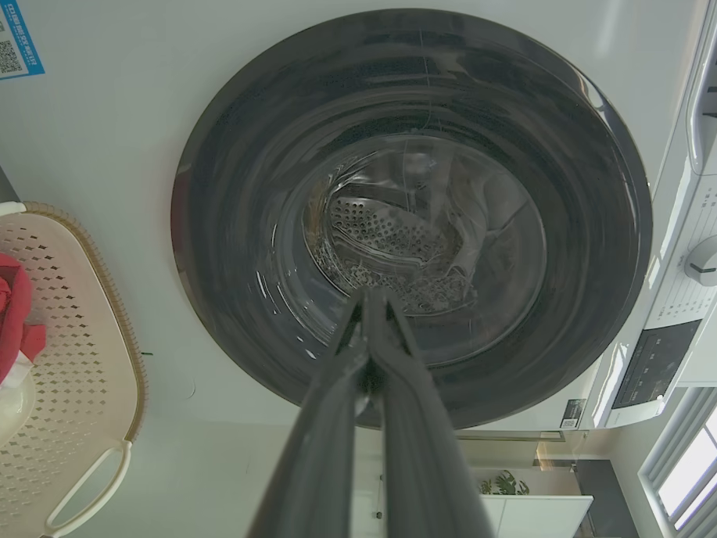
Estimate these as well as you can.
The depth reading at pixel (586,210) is 34.1 cm.
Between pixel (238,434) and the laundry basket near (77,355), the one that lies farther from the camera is pixel (238,434).
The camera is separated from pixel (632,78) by 30.7 cm.
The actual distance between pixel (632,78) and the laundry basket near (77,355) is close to 64.5 cm.
